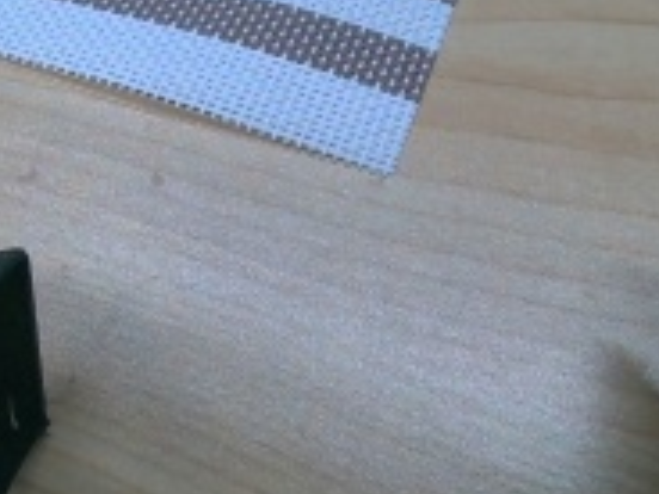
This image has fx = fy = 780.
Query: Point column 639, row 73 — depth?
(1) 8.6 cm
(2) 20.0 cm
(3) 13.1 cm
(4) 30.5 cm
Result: (3)
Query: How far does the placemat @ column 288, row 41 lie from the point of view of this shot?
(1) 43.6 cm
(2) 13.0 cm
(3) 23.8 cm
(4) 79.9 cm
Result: (2)
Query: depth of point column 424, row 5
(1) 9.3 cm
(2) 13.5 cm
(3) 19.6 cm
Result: (2)
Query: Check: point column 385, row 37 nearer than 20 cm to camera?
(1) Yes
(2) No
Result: (1)
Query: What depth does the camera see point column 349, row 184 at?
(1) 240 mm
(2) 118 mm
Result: (2)
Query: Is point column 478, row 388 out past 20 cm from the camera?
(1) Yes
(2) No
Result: (2)
